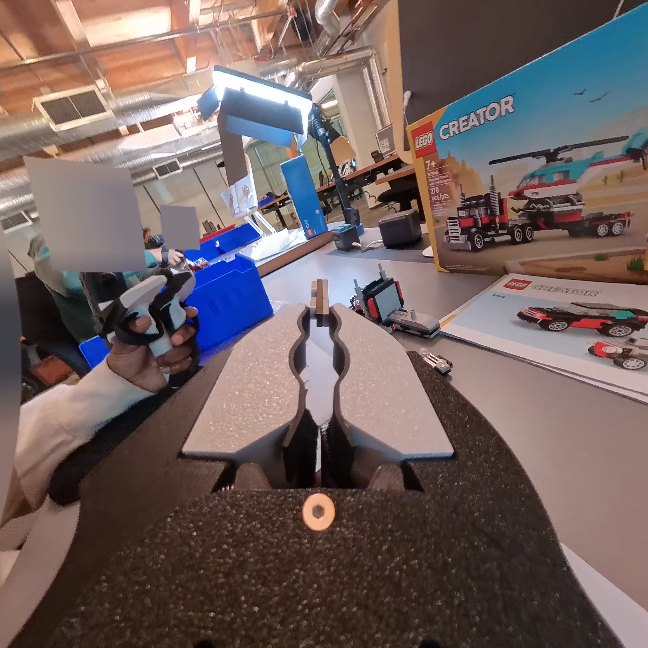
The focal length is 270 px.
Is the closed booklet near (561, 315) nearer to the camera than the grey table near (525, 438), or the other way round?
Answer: The grey table.
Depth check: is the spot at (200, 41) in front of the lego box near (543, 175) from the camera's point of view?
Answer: No.
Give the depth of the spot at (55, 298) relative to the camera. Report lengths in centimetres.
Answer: 100.2 cm.
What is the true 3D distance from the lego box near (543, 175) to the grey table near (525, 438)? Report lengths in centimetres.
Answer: 23.1 cm.
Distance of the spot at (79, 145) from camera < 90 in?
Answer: No.
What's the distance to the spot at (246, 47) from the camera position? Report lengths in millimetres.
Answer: 4144 mm.
